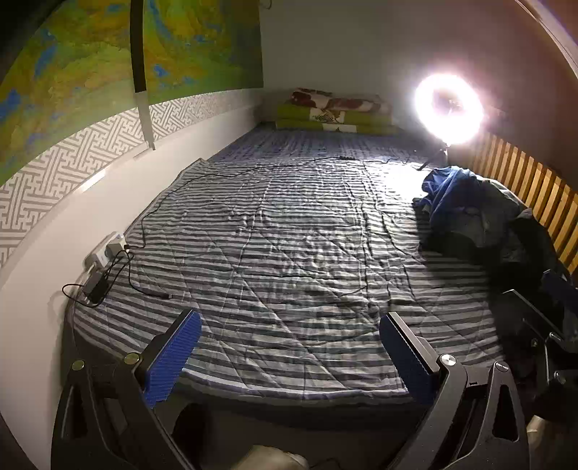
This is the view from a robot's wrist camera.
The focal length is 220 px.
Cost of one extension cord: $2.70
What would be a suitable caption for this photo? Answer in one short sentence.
A robot gripper faces a bed with a striped cover, lit by a bright ring light.

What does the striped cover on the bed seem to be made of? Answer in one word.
Fabric

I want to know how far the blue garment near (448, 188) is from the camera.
16.8 in.

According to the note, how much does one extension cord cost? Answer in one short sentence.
One extension cord costs $2.70.

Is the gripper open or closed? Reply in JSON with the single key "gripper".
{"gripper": "open"}

